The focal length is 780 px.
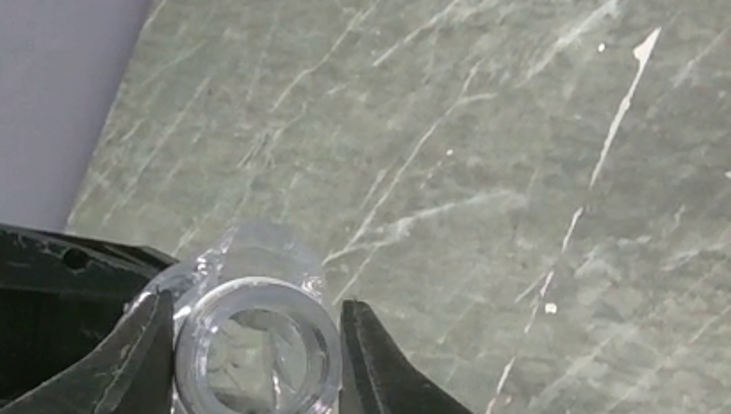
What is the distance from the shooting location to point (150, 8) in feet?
2.563

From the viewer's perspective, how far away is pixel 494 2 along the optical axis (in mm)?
544

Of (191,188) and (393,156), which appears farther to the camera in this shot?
(191,188)

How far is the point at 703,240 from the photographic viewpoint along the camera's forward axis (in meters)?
0.436

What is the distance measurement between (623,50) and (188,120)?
0.390 metres

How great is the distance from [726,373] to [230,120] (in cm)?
43.1

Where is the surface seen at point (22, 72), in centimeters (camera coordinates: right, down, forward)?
(-33.7, -13.2, 73.0)

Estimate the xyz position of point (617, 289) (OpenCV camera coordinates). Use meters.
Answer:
(0.142, 0.047, 0.455)

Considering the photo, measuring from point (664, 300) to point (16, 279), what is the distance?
341 millimetres

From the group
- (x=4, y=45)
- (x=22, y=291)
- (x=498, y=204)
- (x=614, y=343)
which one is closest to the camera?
(x=22, y=291)

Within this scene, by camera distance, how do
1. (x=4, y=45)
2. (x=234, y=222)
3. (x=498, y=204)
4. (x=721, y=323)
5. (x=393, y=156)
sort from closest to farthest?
1. (x=721, y=323)
2. (x=498, y=204)
3. (x=393, y=156)
4. (x=234, y=222)
5. (x=4, y=45)

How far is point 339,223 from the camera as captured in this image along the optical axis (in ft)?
1.907

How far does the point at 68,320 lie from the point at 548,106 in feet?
1.116

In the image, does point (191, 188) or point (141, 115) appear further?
point (141, 115)

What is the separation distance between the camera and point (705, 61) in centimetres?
45.5

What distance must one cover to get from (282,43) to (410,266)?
0.238 m

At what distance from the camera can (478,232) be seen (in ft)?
1.685

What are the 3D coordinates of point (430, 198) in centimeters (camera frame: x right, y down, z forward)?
(4.3, -0.5, 54.0)

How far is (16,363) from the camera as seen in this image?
0.252m

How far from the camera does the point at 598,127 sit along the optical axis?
482mm

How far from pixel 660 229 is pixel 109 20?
0.581 meters

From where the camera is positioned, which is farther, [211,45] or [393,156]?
[211,45]

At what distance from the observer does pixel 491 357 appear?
0.490m
